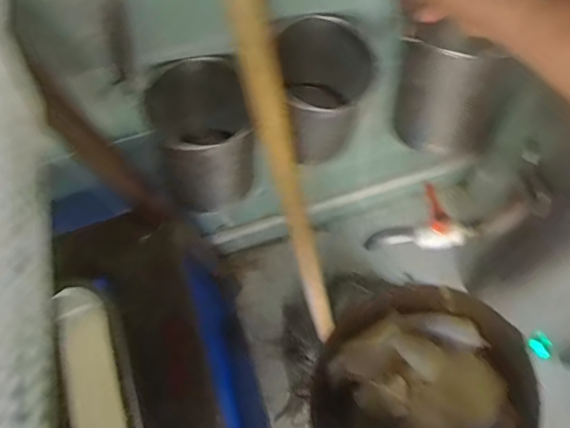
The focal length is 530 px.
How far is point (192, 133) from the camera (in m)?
0.62
